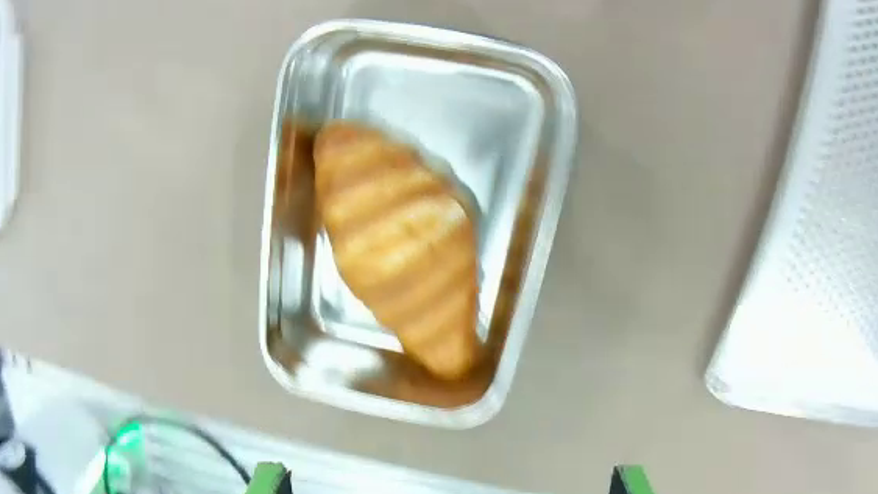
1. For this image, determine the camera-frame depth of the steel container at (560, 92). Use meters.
0.21
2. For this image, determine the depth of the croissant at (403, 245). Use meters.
0.26
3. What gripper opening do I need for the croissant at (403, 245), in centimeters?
7
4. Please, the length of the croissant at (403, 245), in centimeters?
13
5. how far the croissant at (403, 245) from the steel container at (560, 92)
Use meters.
0.10
